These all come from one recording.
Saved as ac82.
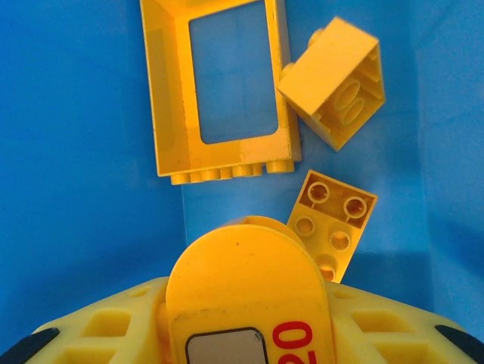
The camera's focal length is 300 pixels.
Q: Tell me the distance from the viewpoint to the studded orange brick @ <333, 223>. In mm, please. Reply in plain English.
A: Depth: 128mm.
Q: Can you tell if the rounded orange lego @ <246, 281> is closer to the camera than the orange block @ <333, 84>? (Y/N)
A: Y.
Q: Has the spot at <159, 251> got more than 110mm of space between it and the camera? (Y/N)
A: Y.
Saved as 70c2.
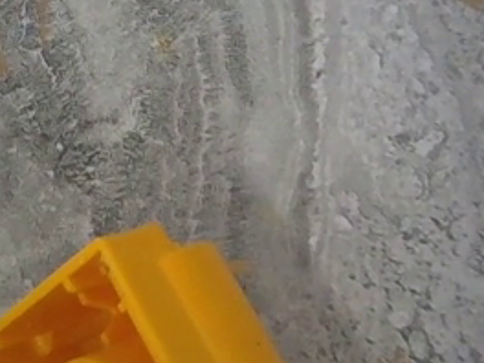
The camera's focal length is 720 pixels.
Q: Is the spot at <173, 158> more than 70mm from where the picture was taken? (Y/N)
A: Y.
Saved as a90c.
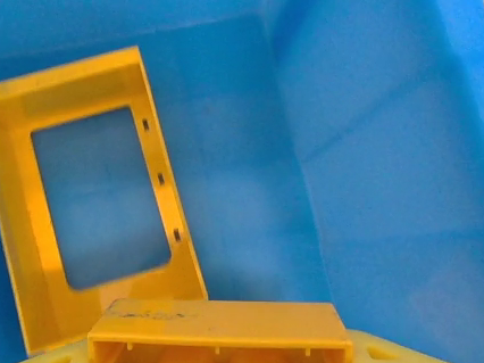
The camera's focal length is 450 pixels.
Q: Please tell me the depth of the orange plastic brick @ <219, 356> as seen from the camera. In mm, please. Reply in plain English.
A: Maybe 83mm.
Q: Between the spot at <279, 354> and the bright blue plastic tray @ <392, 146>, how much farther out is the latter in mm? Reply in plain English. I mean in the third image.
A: 42mm.
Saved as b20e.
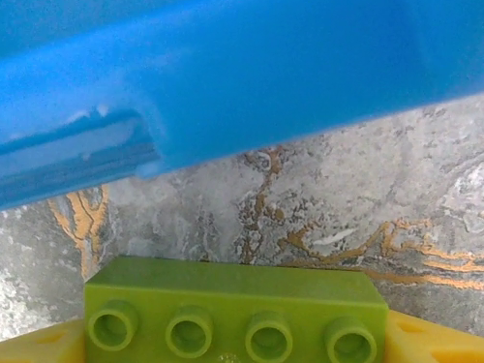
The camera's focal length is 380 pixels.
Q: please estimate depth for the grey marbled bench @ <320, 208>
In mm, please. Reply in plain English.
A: Its depth is about 93mm.
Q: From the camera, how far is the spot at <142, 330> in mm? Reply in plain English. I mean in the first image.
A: That's 62mm.
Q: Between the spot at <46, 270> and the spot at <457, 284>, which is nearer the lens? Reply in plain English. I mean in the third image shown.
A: The spot at <457, 284> is nearer the lens.
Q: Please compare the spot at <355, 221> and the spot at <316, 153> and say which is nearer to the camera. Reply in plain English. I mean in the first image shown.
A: That would be the spot at <355, 221>.
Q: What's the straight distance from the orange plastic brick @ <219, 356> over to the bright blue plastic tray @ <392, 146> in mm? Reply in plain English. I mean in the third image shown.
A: It comes to 74mm.
